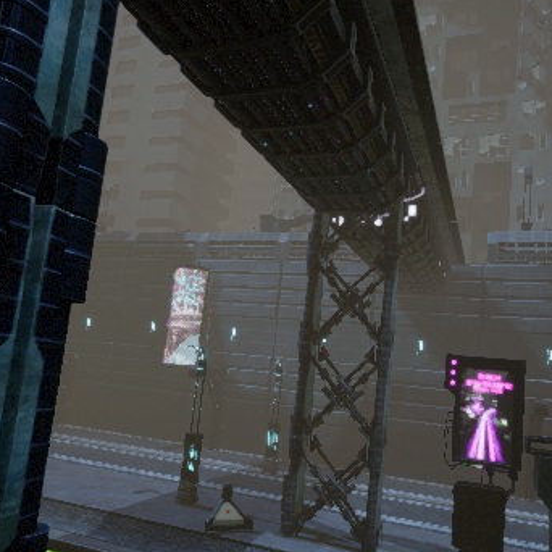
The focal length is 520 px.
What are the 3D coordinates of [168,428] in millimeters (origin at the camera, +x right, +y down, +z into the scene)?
(-6866, 9967, 33407)

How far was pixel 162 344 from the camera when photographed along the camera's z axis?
3494 cm

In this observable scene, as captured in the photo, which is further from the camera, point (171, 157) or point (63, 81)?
point (171, 157)

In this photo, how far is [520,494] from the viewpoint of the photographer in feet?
81.3

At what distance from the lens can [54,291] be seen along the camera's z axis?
3.90 meters

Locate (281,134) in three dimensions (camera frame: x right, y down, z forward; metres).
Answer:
(0.16, -3.08, 11.62)

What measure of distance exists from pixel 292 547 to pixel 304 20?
1350cm

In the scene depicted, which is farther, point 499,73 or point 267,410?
point 499,73

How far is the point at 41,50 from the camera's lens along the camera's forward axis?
3807 millimetres

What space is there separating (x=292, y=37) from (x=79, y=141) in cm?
542

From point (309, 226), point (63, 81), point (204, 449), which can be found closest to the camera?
point (63, 81)

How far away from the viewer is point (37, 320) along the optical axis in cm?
376

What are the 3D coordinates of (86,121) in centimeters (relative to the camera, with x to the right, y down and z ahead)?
(-146, -118, 420)

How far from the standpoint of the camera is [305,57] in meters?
8.96

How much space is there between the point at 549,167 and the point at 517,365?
32163 millimetres

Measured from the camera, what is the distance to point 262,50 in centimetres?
876

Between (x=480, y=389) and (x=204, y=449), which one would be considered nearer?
(x=480, y=389)

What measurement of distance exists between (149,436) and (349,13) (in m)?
30.6

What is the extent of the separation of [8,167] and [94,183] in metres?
0.76

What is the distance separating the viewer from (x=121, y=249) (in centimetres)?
3809

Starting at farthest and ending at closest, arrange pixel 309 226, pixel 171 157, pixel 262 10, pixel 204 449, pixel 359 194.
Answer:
pixel 171 157 > pixel 309 226 > pixel 204 449 > pixel 359 194 > pixel 262 10

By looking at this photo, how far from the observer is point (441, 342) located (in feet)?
91.5

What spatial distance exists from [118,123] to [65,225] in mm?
60235
